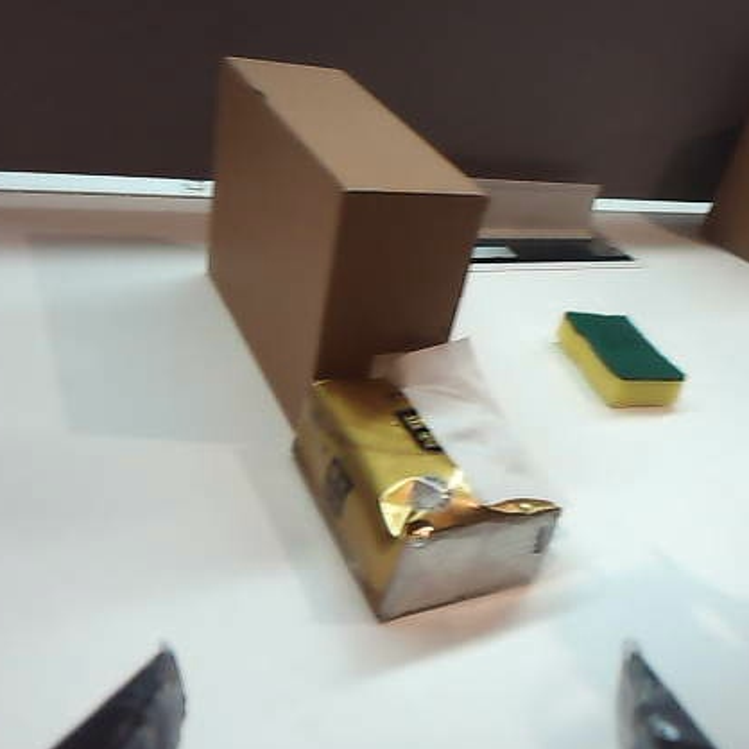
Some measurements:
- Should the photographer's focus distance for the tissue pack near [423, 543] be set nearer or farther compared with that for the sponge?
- nearer
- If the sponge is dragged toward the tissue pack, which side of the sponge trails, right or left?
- right
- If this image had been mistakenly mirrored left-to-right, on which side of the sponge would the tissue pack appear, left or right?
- right
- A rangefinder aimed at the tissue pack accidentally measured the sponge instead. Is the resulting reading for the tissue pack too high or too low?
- too high
